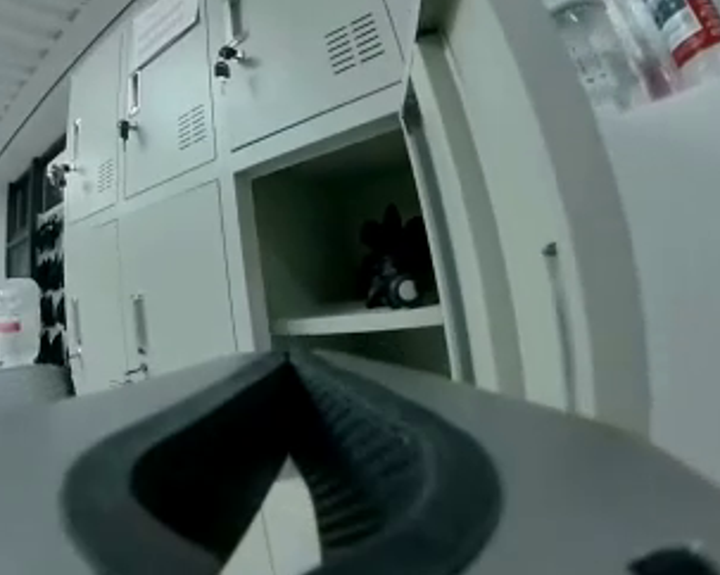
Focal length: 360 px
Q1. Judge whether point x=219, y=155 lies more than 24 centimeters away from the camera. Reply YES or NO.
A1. YES

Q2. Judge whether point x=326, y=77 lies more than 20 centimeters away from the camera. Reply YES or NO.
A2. YES

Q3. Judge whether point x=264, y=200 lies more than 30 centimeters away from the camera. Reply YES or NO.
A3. YES

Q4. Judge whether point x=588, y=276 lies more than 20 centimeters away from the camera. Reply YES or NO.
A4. NO

